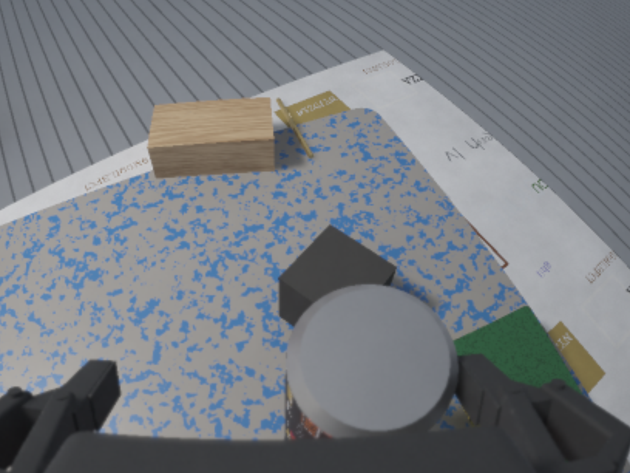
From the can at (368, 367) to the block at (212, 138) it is 0.239 m.
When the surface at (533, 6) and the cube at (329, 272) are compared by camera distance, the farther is the surface at (533, 6).
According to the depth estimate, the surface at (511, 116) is 1.376 m from the camera.
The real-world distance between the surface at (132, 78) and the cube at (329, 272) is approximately 1.375 m.
